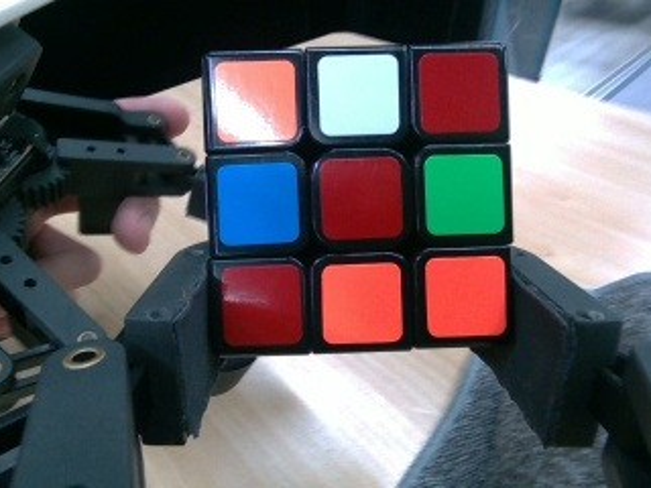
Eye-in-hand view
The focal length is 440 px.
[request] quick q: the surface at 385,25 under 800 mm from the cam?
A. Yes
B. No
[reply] B.
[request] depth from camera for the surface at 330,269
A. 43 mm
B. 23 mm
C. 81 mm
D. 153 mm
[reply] C.
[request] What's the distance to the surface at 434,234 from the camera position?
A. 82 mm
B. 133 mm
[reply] A.
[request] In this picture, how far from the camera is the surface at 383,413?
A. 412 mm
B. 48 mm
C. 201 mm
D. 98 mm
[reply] C.
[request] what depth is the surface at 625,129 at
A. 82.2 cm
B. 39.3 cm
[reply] B.
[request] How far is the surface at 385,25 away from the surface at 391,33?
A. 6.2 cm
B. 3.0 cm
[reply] B.
